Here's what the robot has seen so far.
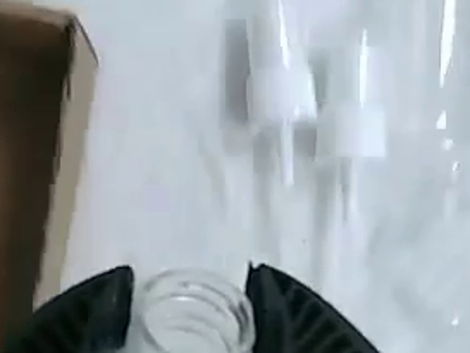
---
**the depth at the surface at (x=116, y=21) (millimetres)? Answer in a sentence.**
From the look of it, the surface at (x=116, y=21) is 257 mm from the camera.

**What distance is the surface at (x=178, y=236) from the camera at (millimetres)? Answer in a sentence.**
The surface at (x=178, y=236) has a depth from the camera of 254 mm.

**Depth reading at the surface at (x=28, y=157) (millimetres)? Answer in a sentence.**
The surface at (x=28, y=157) is at a depth of 253 mm.

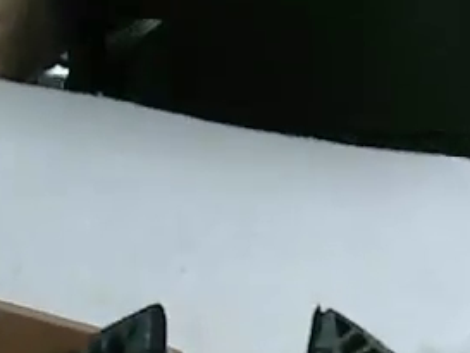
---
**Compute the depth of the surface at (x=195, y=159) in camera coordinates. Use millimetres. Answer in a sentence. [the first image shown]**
The surface at (x=195, y=159) has a depth from the camera of 256 mm.

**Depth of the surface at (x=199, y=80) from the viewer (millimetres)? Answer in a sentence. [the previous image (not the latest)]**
From the look of it, the surface at (x=199, y=80) is 257 mm from the camera.

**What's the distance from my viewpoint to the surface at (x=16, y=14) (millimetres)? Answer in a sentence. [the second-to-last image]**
The distance from the camera to the surface at (x=16, y=14) is 211 mm.

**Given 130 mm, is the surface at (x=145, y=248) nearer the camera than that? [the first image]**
Nope

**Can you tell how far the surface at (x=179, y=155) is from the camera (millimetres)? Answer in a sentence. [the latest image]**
Along the camera's viewing axis, the surface at (x=179, y=155) is 450 mm out.

